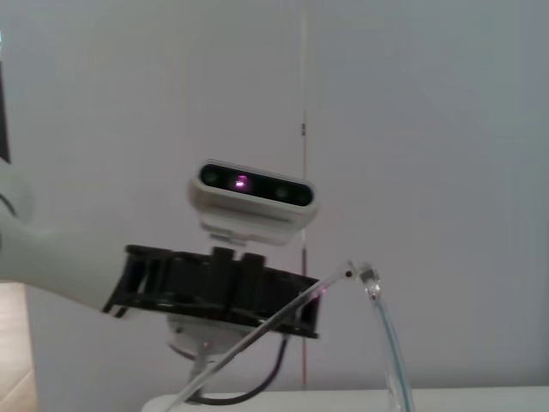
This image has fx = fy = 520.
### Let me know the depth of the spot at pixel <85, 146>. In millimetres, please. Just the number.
697

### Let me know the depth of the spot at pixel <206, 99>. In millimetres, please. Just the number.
690

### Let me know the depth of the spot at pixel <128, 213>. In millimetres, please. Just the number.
711

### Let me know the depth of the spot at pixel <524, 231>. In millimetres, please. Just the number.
729

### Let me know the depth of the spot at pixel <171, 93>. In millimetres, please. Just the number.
688

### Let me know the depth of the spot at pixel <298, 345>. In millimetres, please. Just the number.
744

